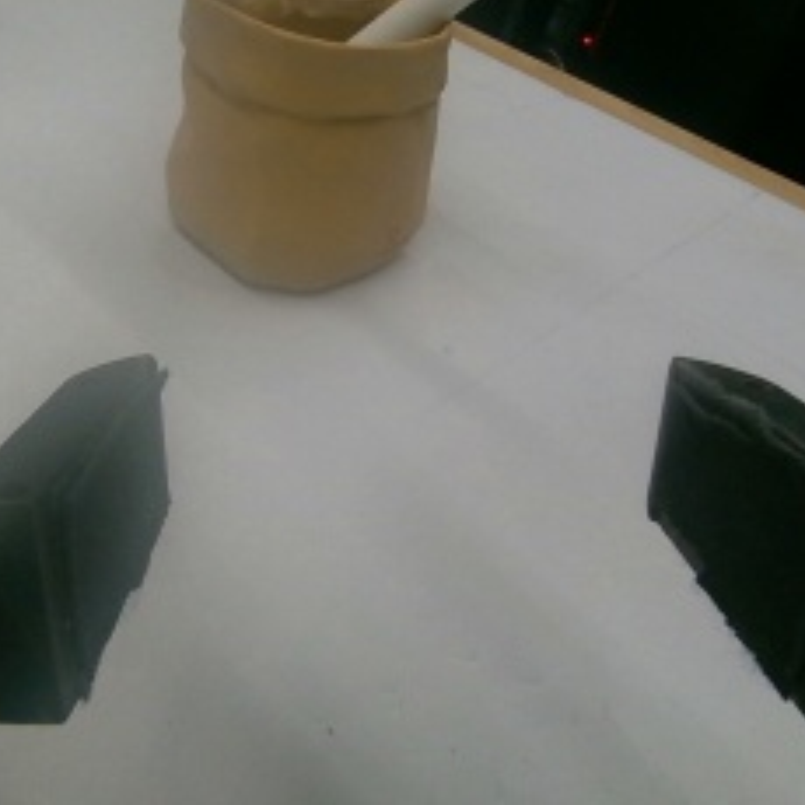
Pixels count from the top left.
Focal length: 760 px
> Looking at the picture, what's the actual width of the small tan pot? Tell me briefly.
Around 2.9 inches across.
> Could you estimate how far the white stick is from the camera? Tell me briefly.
Estimated at 8.2 inches.
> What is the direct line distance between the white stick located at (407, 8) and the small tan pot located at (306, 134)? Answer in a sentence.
It's about 1.9 inches.
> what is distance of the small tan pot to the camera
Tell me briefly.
About 7.9 inches from the camera.
